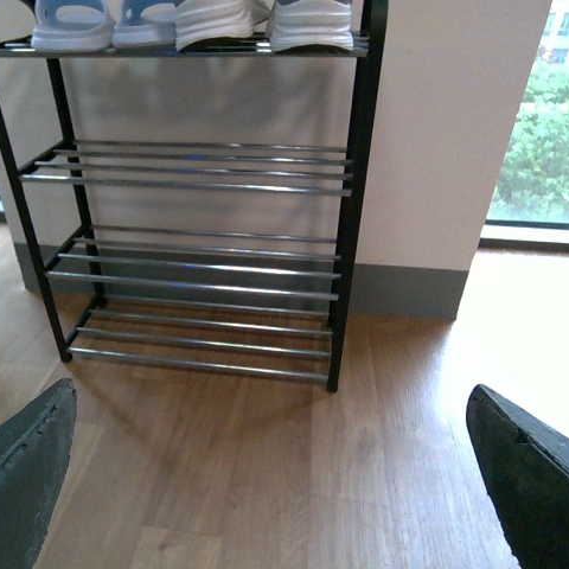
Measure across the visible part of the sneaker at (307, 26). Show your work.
Physical size ≈ 8.7 cm
Endpoints: (268, 26), (350, 26)
Size in pixels = 350 - 268 = 82 px
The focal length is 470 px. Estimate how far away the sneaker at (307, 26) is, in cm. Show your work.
Distance = focal length · physical size / size in pixels = 470 · 8.7 / 82 = 49.9 cm
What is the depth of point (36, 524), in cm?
8.4
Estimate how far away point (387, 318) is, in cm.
100.0
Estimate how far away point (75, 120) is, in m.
0.842
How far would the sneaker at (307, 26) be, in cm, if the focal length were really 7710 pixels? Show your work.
Distance = focal length · physical size / size in pixels = 7710 · 8.7 / 82 = 818.0 cm
